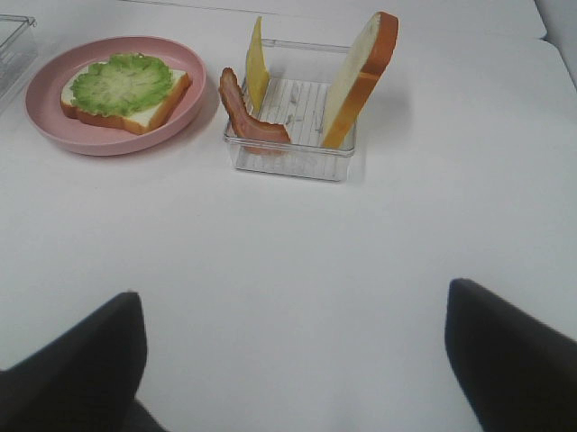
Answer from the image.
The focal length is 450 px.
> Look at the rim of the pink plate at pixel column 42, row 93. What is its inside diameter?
197 mm
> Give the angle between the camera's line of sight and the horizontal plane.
52 degrees
